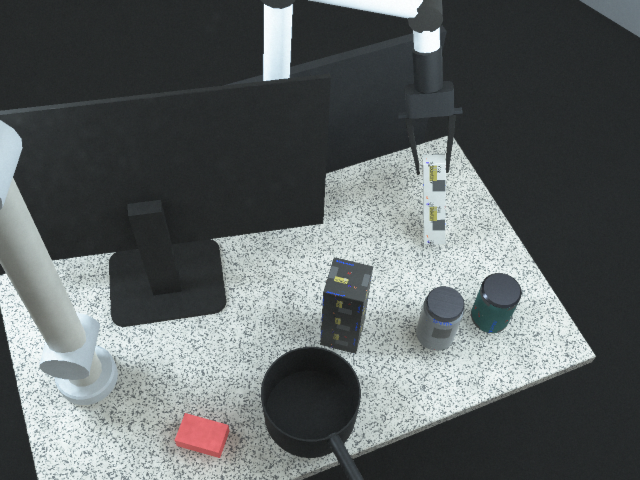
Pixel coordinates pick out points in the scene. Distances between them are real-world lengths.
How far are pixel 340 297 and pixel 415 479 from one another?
3.761 ft

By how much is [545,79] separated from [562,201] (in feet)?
1.98

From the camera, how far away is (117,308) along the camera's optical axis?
58.83 inches

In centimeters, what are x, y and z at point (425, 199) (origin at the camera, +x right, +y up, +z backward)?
(20.3, 7.8, -150.3)

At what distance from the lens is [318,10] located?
10.901 feet

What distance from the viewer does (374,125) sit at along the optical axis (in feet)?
5.99

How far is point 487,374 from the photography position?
1450 millimetres

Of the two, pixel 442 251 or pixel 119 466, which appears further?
pixel 442 251

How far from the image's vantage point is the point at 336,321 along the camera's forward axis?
1.38 meters

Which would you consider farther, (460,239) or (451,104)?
(460,239)

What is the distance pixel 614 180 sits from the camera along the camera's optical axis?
2.86 m

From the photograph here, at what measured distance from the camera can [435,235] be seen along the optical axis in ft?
5.10

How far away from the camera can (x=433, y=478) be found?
2.25 m

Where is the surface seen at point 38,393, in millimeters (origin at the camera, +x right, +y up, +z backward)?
(-507, -277, -1408)

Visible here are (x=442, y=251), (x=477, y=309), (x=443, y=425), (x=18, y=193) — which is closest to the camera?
(x=18, y=193)

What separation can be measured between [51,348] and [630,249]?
82.30 inches

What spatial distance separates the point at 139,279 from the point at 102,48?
6.301ft
